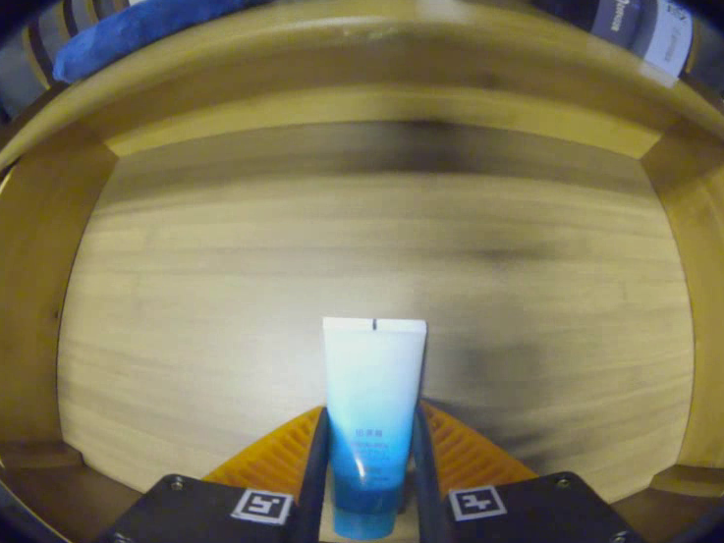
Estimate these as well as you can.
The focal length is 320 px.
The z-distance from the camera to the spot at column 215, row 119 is 20.8 cm.
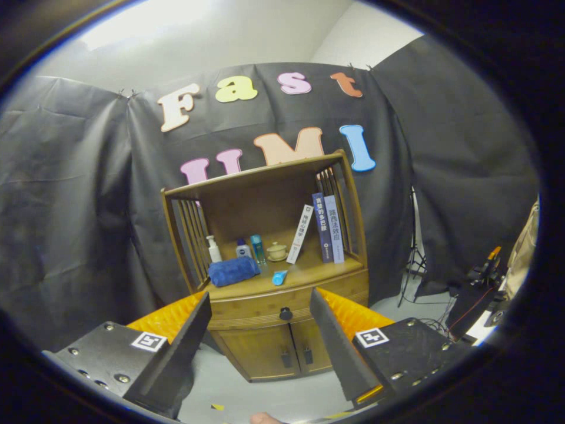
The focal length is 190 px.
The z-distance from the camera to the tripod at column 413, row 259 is 113.6 cm.
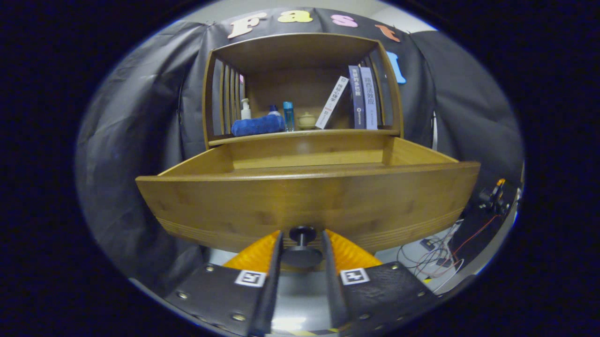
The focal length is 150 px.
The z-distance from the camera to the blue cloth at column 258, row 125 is 44.6 cm.
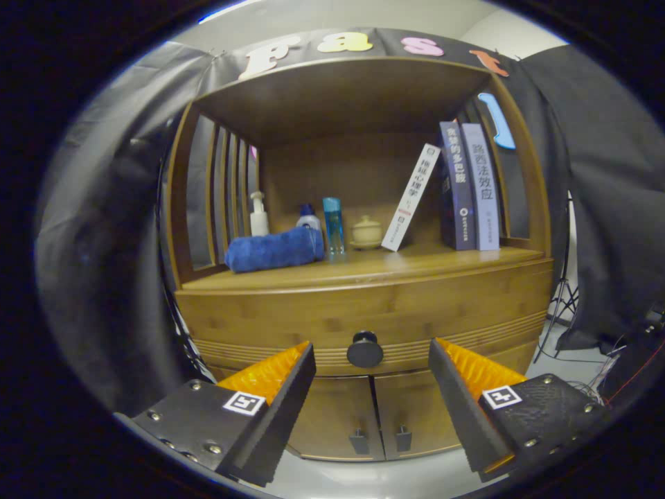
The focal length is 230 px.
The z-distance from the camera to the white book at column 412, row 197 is 40.0 cm.
